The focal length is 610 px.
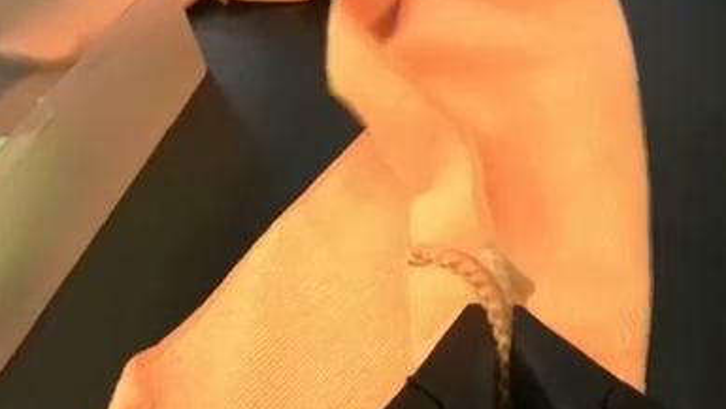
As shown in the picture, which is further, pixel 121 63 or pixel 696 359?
pixel 121 63

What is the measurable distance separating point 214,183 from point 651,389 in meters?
0.234

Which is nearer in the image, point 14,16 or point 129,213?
point 129,213

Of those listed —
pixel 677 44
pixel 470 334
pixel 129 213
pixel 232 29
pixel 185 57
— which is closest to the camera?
pixel 470 334

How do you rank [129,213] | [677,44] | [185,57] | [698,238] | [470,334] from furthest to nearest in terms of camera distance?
[185,57], [129,213], [677,44], [698,238], [470,334]

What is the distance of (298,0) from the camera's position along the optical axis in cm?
44.0

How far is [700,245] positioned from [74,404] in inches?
10.06

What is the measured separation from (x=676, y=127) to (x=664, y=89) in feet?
0.090

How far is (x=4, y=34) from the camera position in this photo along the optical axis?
1.512ft

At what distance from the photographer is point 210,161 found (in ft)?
1.133

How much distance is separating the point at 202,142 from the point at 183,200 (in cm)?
4.4

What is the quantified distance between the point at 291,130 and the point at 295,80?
4.8cm

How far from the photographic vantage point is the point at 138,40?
0.352 m

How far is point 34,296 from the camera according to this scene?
0.994 ft

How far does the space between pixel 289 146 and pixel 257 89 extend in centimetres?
6.5

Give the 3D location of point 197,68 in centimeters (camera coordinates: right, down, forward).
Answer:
(-10.2, -8.4, 40.0)

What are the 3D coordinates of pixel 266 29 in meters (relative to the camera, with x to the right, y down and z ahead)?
(-0.063, -0.117, 0.426)

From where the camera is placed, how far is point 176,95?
383 mm

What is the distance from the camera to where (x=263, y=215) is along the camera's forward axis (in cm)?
30.2

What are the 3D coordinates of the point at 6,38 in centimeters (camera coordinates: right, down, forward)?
(-24.5, -11.5, 46.2)

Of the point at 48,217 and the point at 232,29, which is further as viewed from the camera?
the point at 232,29

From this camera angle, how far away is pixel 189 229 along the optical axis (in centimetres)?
31.2

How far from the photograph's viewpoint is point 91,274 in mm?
313
